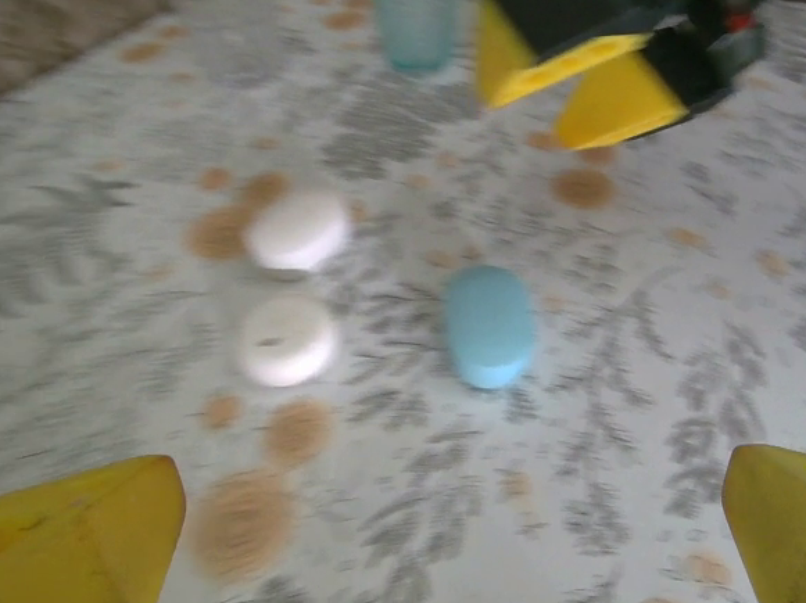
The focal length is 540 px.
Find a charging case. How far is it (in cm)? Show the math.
Pixel: (489, 325)
Edge pixels: (479, 265), (499, 388)
Span in the image = sqrt((499 - 479)^2 + (388 - 265)^2) = 125 px
Actual span ≈ 6.1 cm
Depth = focal length * actual span / span in the image = 540 * 6.1 / 125 = 26.4 cm
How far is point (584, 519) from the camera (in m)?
0.211
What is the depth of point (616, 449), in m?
0.229
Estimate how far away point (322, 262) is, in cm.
30.0
